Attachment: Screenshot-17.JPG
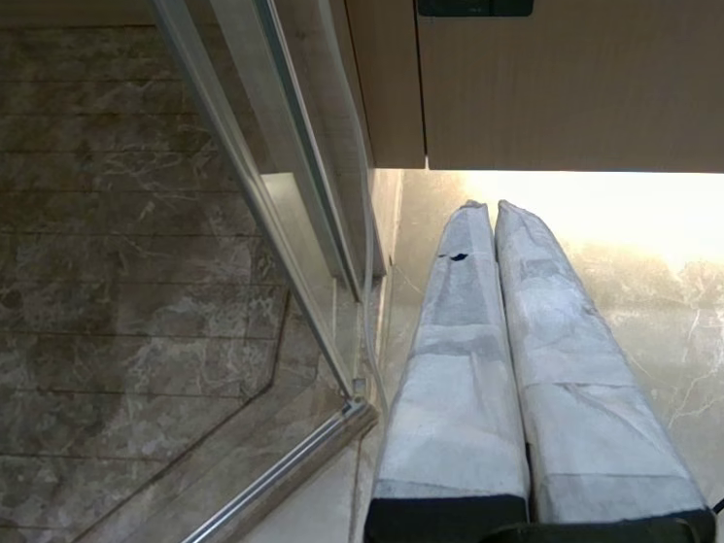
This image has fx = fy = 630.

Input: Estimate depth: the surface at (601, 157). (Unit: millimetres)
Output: 641
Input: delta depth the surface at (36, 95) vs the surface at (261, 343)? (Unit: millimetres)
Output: 273
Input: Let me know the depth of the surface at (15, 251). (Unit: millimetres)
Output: 914
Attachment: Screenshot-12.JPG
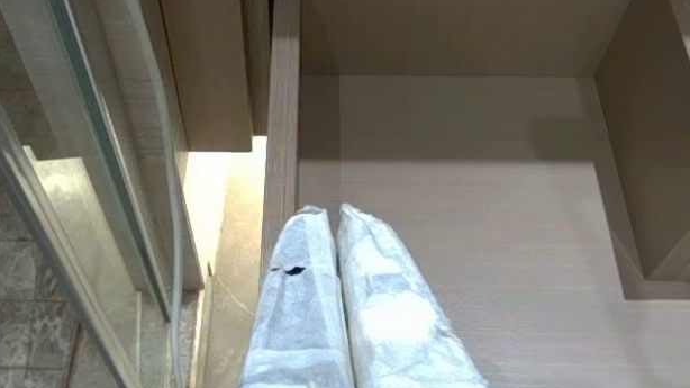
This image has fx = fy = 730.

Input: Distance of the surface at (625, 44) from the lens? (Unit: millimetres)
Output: 561
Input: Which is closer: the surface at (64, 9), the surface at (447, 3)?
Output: surface at (64, 9)
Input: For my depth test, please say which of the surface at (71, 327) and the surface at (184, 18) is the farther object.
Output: surface at (71, 327)
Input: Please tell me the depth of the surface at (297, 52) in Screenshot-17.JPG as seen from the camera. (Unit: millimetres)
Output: 494
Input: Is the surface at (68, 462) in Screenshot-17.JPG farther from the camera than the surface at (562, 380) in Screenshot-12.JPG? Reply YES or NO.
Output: YES.
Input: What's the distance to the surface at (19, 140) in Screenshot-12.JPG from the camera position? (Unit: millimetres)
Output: 328
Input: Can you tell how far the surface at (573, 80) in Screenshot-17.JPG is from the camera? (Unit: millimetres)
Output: 560
